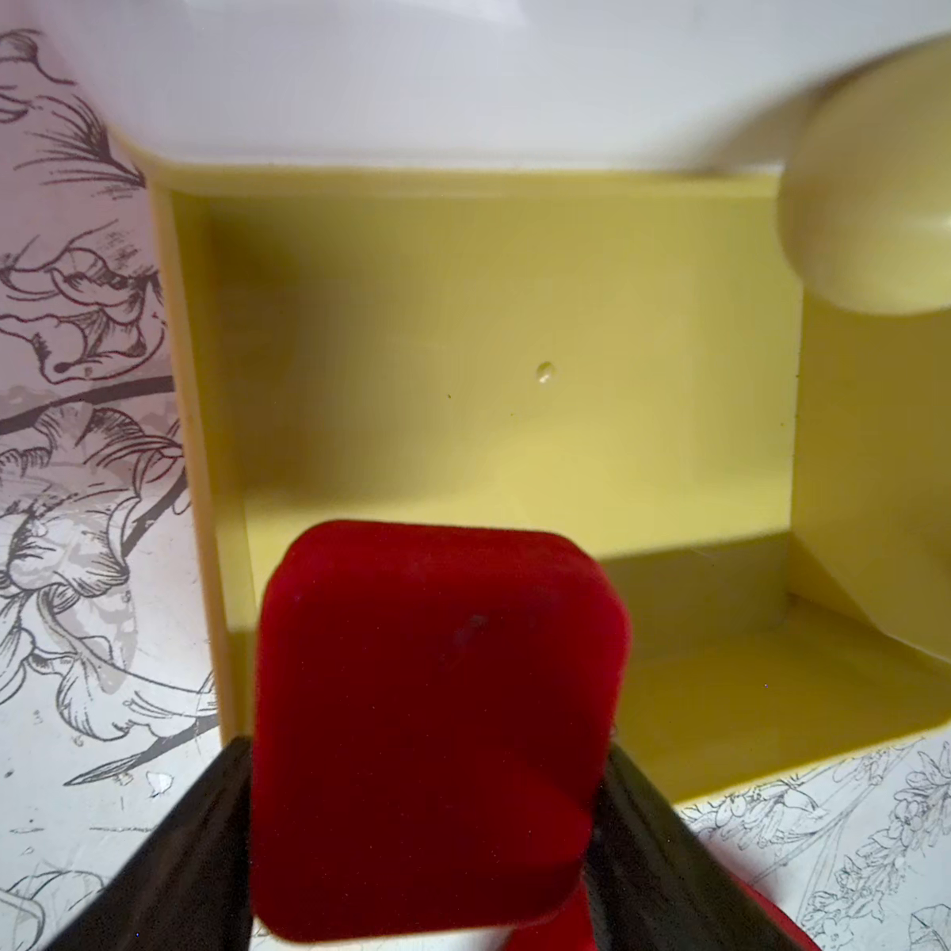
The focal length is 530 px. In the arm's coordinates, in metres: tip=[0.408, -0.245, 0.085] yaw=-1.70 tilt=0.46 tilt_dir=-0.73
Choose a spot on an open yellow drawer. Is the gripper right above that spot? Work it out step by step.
Open yellow drawer: at (884, 461)
Where the gripper would land: (427, 767)
Error right in the image ≈ 0.148 m
Error up in the image ≈ 0.045 m
Image right, in the arm's axes = (cos(yaw), sin(yaw)) = (cos(-1.70), sin(-1.70)) = (-0.129, -0.992)
Image up, in the arm's axes = (-sin(yaw), cos(yaw)) = (0.992, -0.129)
Move = error right × image right + error up × image up = 0.148 × (-0.129, -0.992) + 0.045 × (0.992, -0.129) = (0.026, -0.153) m
Target = tip + move = (0.408, -0.245) + (0.026, -0.153) = (0.434, -0.398) m
Distance to move = √(0.026² + (-0.153)²) = 0.155 m
Lined up (within 0.02 m)? 0.155 ≥ 0.02, so no
